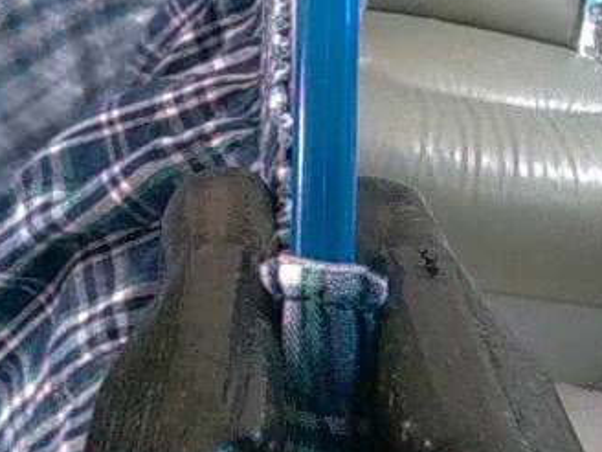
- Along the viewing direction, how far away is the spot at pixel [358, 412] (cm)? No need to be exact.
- About 7 centimeters.
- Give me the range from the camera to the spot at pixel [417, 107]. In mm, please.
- Maybe 941 millimeters.
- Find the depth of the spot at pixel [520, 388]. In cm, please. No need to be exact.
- Approximately 6 centimeters.
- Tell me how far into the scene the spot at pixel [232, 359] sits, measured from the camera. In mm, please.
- Depth: 62 millimeters.
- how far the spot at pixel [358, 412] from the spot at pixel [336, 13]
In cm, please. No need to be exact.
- Looks like 4 centimeters.
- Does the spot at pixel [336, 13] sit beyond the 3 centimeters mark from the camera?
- Yes.
